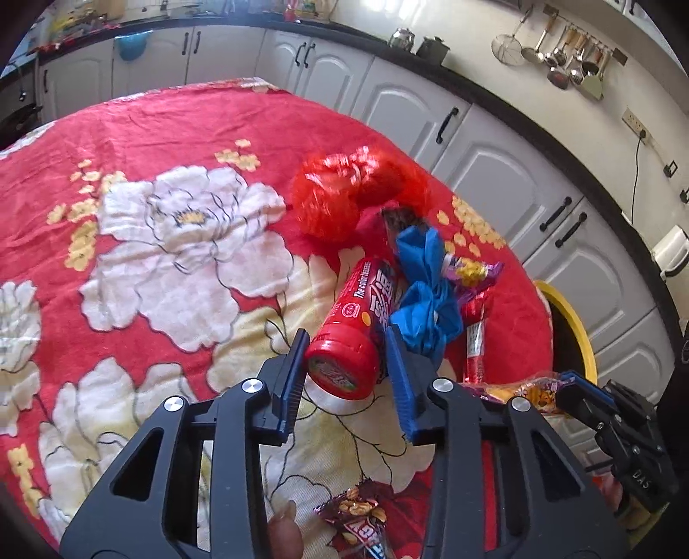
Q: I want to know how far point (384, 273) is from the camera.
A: It's 6.4 in away.
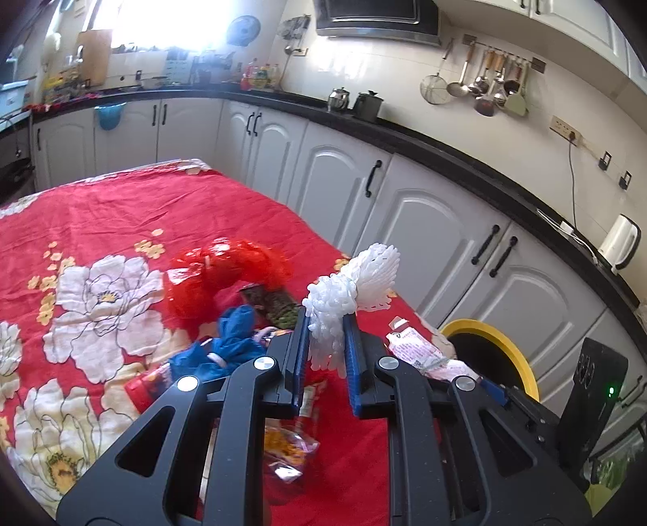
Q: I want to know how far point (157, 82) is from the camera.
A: It's 44.1 in away.
